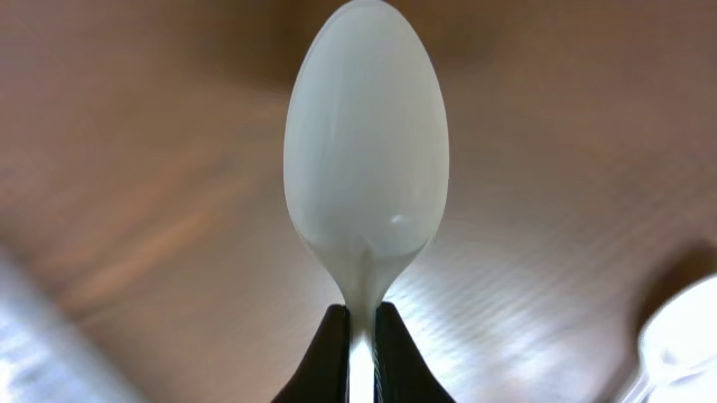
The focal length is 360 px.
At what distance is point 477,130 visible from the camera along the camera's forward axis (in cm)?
18.4

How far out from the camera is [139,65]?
19.0 cm

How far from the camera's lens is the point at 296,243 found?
0.206 meters

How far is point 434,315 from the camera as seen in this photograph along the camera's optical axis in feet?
0.684

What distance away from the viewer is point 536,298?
0.660 ft

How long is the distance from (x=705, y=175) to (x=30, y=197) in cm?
36.8

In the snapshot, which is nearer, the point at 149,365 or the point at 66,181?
the point at 66,181

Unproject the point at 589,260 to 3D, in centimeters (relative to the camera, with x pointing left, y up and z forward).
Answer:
(-12.6, -3.3, 19.4)

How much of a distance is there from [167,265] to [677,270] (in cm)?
28.4

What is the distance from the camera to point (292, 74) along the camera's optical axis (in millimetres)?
185

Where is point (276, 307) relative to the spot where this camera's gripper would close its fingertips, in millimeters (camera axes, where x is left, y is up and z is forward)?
(47, -29, 121)

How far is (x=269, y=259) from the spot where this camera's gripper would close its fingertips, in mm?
125

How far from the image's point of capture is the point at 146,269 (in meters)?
0.218

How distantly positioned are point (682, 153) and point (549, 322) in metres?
0.109

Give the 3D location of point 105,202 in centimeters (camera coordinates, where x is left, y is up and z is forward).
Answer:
(14.5, -0.1, 21.0)

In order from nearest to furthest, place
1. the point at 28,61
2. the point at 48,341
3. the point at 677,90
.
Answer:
the point at 677,90, the point at 28,61, the point at 48,341

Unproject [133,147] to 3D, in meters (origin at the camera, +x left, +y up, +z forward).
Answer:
(0.123, 0.029, 0.201)

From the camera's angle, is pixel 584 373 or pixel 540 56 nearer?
pixel 540 56

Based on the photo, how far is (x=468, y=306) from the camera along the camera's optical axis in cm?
20.6

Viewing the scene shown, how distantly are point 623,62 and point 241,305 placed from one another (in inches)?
9.42

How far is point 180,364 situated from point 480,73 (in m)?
0.247

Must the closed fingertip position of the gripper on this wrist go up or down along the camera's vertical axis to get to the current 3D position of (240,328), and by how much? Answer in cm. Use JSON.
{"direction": "down", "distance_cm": 4.4}

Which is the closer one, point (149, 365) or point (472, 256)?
point (472, 256)

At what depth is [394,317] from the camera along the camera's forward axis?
0.268 ft

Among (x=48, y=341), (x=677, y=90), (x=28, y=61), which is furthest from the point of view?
(x=48, y=341)

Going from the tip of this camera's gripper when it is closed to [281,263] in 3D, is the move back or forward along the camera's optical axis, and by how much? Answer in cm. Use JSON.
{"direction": "forward", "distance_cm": 11.5}

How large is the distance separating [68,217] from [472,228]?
0.767 feet
